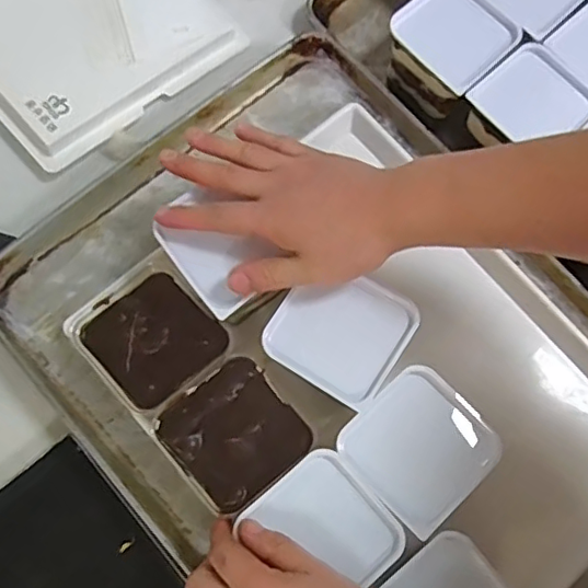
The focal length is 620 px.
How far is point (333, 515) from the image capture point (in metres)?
0.419

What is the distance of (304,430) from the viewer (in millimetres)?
438

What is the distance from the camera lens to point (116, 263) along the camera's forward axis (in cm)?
56.7

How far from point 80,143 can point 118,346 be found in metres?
0.233

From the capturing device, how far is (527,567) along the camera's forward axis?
469mm

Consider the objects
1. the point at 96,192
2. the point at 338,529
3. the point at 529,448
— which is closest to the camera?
the point at 338,529

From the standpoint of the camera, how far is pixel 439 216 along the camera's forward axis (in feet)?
1.299

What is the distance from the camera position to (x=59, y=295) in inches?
21.85

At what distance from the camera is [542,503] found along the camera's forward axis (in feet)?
1.618

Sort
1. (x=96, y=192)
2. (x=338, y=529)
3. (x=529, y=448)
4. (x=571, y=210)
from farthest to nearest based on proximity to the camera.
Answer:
1. (x=96, y=192)
2. (x=529, y=448)
3. (x=338, y=529)
4. (x=571, y=210)

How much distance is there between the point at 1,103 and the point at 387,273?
382 millimetres

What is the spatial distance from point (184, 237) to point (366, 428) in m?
0.195

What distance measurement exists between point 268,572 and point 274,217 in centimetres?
23.3

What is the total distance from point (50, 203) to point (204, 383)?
0.263 meters

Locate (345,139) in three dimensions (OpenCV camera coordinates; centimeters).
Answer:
(5.0, -14.1, 60.4)

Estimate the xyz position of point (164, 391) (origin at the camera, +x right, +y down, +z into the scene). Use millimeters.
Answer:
(-94, 73, 455)

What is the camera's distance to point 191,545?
48.1 centimetres

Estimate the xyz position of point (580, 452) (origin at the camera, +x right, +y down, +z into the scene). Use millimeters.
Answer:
(247, 137, 511)

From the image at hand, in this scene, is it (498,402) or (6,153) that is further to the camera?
(6,153)

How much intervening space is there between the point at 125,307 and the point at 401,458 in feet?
0.762

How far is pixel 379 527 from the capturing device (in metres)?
0.414

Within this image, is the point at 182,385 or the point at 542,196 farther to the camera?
the point at 182,385

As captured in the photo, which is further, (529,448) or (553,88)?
(553,88)
